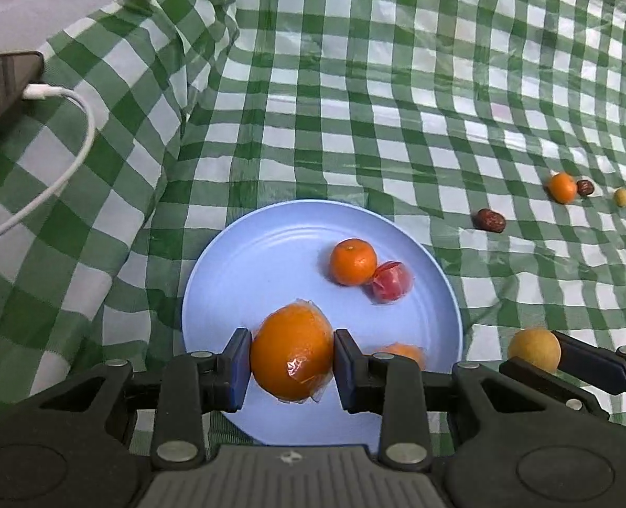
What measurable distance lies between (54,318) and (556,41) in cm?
68.7

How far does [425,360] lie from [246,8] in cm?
45.2

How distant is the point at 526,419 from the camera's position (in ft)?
0.214

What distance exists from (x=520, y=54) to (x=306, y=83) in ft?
1.092

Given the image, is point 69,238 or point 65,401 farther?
point 69,238

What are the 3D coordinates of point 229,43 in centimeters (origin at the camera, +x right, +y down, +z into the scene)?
(-10.0, -25.9, 42.1)

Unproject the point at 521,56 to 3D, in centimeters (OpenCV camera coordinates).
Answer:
(31.8, -29.2, 46.9)

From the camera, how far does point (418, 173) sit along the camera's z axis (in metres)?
0.391

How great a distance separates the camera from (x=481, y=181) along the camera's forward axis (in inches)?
15.86

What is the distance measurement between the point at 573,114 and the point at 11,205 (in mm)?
695

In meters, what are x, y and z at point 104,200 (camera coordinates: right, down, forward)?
(-0.128, -0.033, 0.215)

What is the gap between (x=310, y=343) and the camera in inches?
5.26

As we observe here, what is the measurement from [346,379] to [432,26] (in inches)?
19.95

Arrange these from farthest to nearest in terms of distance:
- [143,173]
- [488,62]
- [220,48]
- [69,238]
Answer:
[488,62] > [220,48] > [143,173] > [69,238]

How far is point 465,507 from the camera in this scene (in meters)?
0.045

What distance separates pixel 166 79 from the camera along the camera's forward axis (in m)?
0.295

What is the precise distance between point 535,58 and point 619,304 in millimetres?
379

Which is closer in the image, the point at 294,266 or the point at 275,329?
the point at 275,329

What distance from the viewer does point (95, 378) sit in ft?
0.268

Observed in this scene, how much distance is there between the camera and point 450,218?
0.367 metres

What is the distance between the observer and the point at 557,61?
1.535ft

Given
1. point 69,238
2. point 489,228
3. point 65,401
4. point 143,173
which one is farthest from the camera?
point 489,228

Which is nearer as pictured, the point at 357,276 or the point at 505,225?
the point at 357,276
